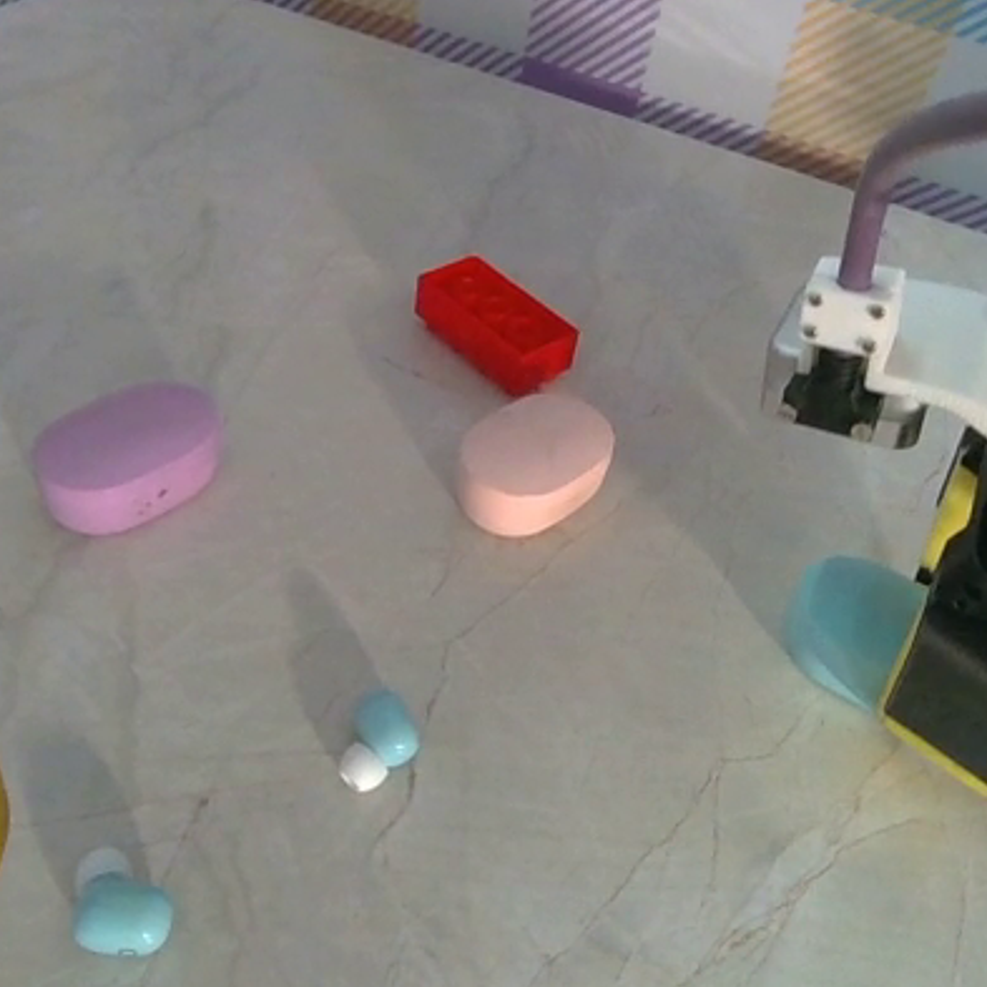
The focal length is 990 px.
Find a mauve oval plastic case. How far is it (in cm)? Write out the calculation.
Pixel: (124, 455)
Edges: (43, 496), (219, 416)
Size in pixels = √((219 - 43)² + (496 - 416)²) = 193 px
Real size ≈ 5.9 cm
Depth = focal length × real size / size in pixels = 990 × 5.9 / 193 = 30.3 cm
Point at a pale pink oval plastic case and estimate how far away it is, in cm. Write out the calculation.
Pixel: (536, 460)
Edges: (499, 410), (568, 515)
Size in pixels = √((568 - 499)² + (515 - 410)²) = 126 px
Real size ≈ 4.4 cm
Depth = focal length × real size / size in pixels = 990 × 4.4 / 126 = 34.6 cm
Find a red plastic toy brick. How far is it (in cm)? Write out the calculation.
Pixel: (498, 327)
Edges: (426, 271), (561, 376)
Size in pixels = √((561 - 426)² + (376 - 271)²) = 171 px
Real size ≈ 7.0 cm
Depth = focal length × real size / size in pixels = 990 × 7.0 / 171 = 40.5 cm
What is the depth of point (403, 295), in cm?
43.2
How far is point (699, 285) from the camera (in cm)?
47.3
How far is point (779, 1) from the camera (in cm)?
61.1
